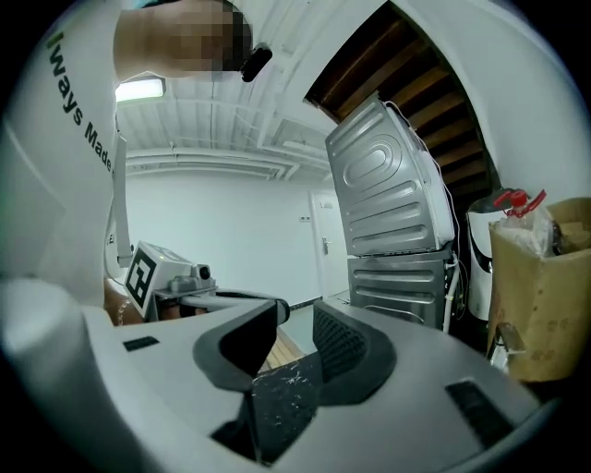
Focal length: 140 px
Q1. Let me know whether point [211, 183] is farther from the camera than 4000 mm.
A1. No.

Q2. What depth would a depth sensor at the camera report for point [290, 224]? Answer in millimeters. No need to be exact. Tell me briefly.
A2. Roughly 2281 mm from the viewpoint.

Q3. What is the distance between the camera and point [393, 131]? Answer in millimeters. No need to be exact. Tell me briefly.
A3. Approximately 480 mm.

